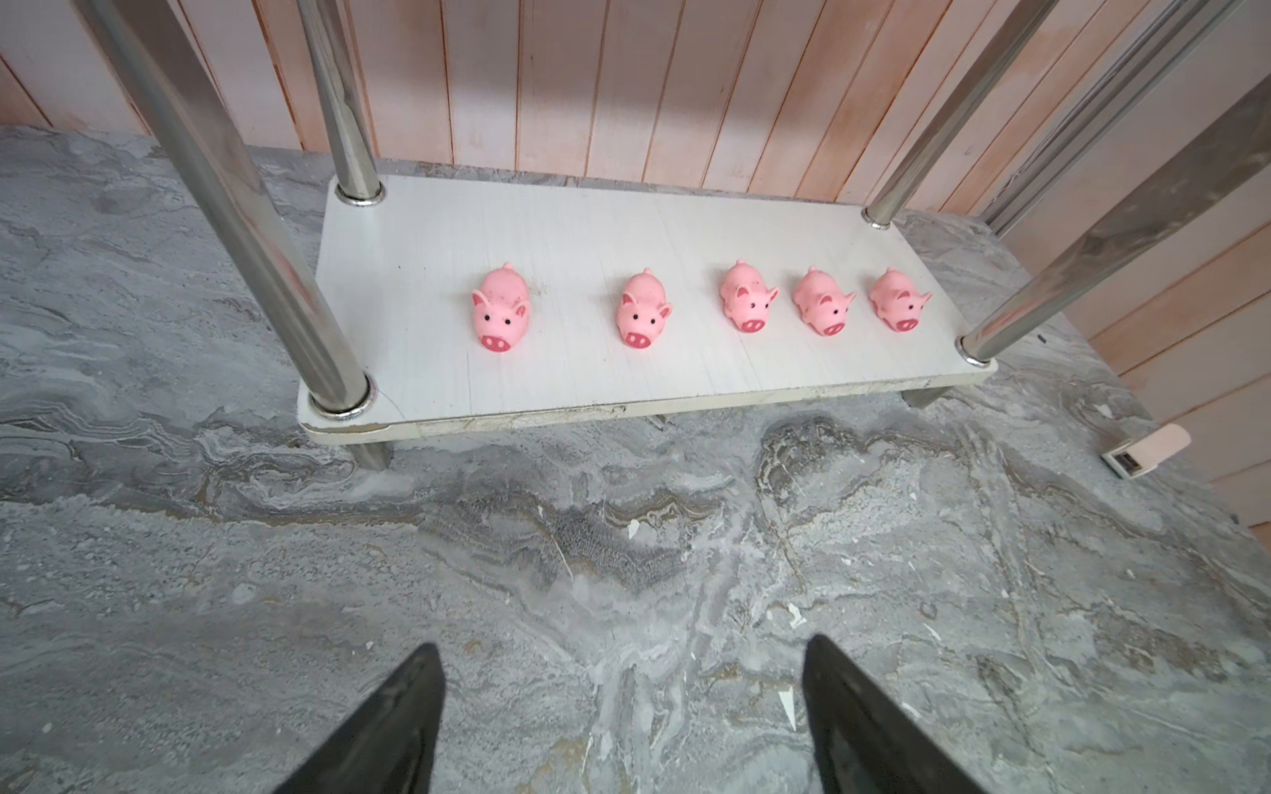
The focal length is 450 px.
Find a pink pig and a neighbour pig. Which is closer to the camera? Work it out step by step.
Pink pig: at (500, 302), depth ≈ 25.0 cm
Neighbour pig: at (748, 296), depth ≈ 30.0 cm
Compare the depths: 25.0 < 30.0
Answer: pink pig
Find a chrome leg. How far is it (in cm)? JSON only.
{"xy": [337, 78], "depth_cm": 24.8}
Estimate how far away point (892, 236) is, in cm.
42.7
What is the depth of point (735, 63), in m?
0.446
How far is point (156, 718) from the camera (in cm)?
20.1
